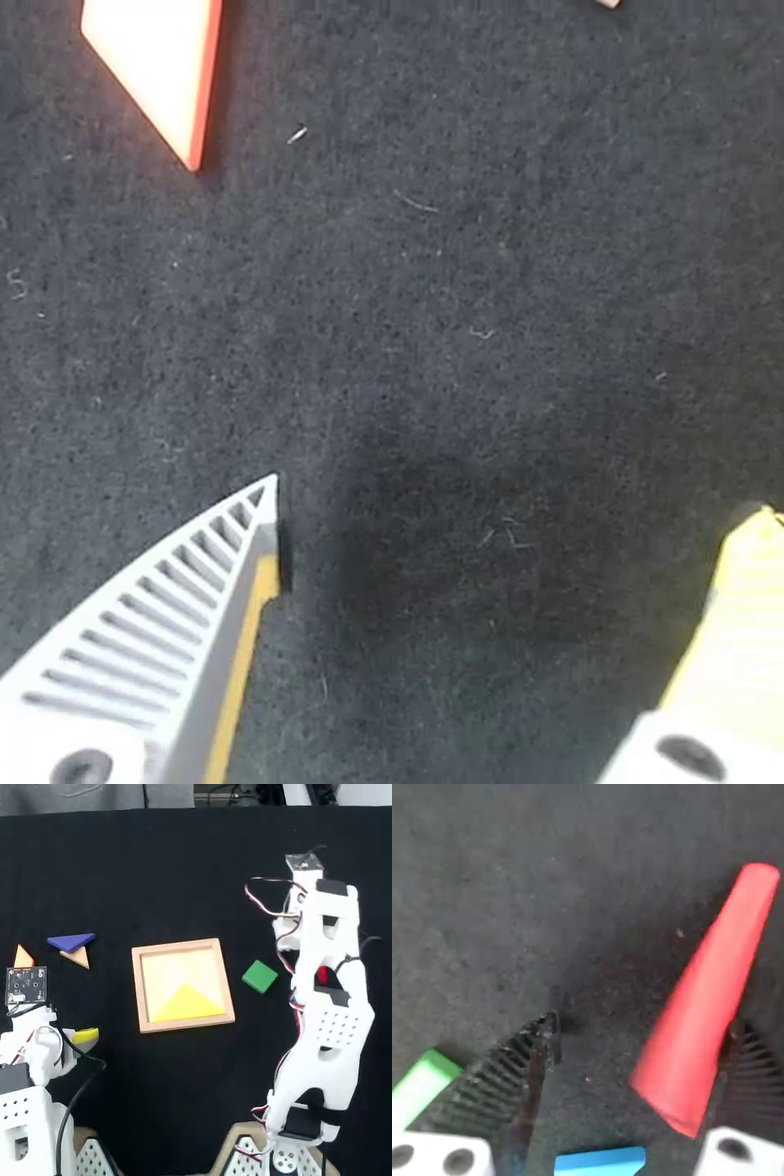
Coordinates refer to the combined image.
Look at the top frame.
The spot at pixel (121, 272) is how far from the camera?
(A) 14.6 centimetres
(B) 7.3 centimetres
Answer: A
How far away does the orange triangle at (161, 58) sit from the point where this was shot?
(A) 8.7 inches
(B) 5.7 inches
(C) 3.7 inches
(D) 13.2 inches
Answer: B
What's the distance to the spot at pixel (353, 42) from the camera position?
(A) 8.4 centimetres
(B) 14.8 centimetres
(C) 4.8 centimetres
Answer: B
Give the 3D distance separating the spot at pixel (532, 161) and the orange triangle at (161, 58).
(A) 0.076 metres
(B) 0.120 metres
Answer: A
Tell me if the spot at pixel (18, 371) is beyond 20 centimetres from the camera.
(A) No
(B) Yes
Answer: A
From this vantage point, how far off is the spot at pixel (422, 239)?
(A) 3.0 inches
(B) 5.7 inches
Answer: B
